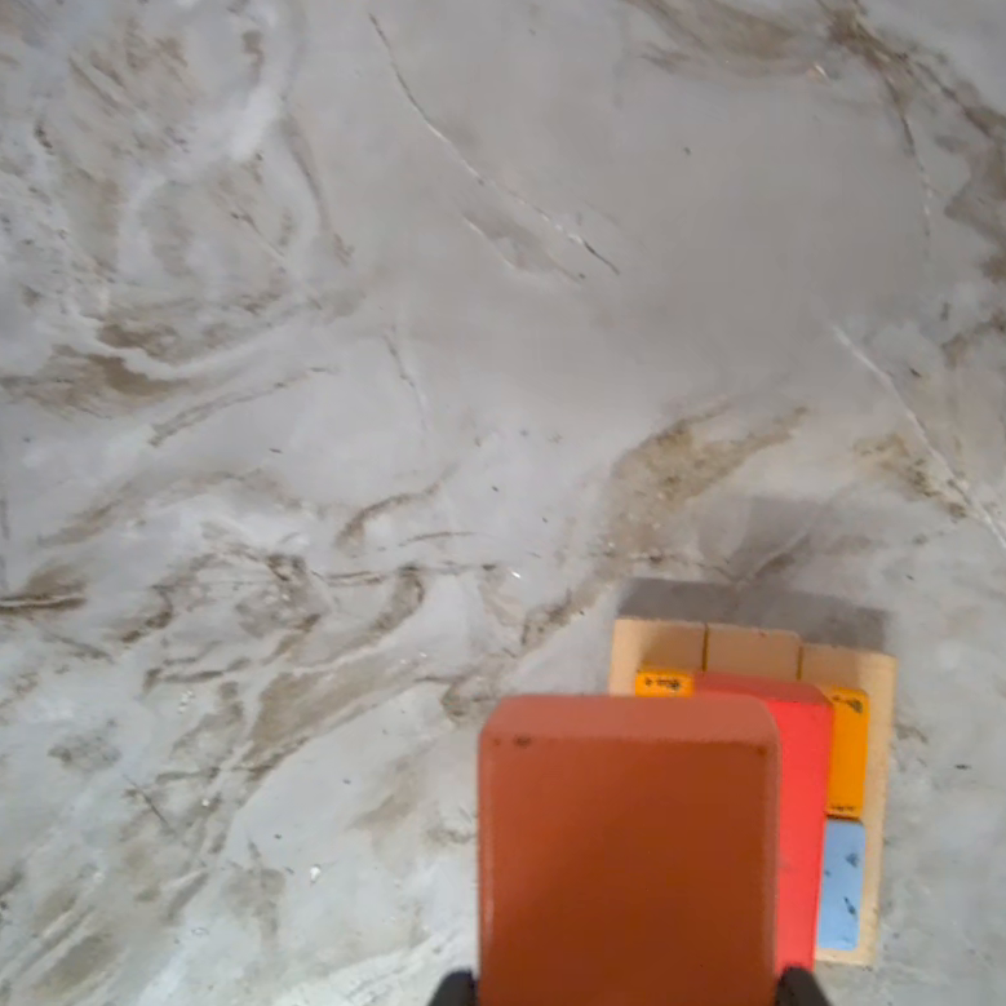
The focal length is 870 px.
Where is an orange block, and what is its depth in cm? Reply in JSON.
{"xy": [624, 992], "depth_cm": 8.3}
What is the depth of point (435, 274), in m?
0.251
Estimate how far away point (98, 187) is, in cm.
25.6
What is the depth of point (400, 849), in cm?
24.5
